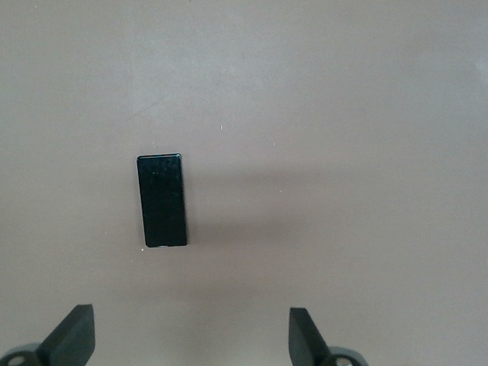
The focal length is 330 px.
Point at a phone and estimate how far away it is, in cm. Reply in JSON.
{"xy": [159, 171], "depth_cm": 54.6}
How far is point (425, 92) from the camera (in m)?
0.53
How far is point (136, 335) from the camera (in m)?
0.62
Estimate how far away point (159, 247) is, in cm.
58.1
